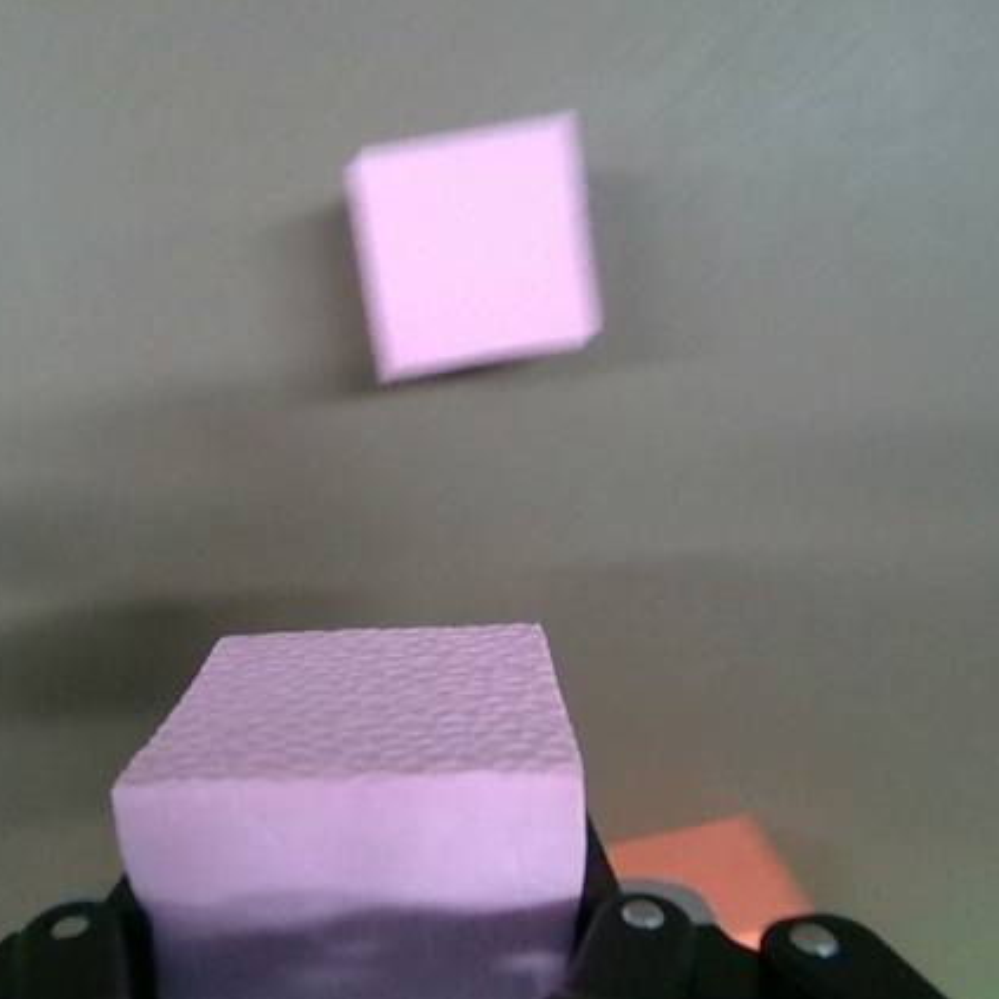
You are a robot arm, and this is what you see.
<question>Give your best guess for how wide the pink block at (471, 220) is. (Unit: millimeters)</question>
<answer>61</answer>
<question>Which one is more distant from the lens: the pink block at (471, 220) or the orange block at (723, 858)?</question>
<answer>orange block</answer>
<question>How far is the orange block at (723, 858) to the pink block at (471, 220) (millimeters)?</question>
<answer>246</answer>
